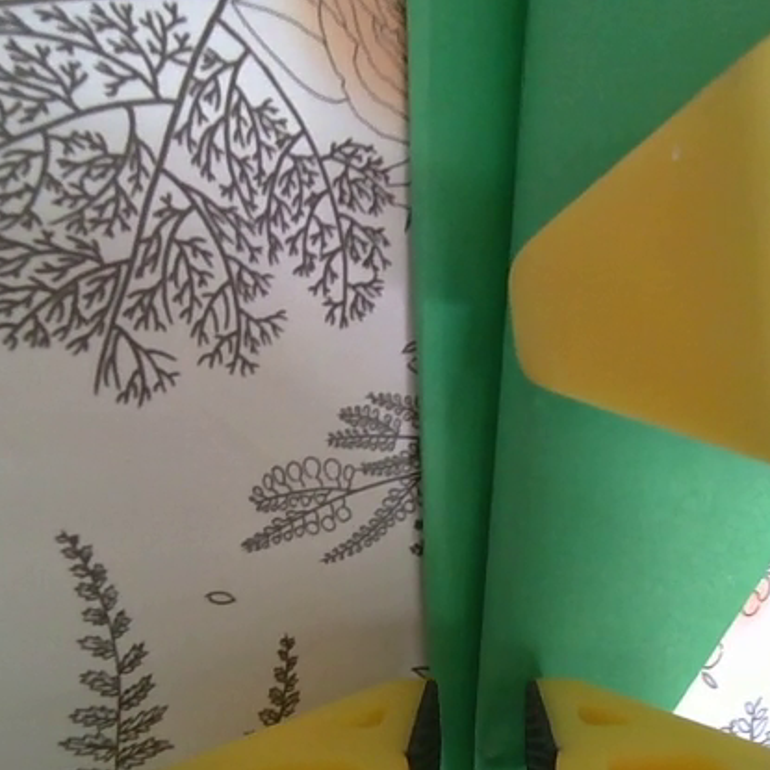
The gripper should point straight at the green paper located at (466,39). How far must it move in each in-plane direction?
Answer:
The move is 0.002 meters left and 0.078 meters up.
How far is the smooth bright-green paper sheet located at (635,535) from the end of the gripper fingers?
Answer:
My estimate: 0.030 meters.
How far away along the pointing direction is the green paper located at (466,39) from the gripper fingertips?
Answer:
Approximately 0.039 meters.
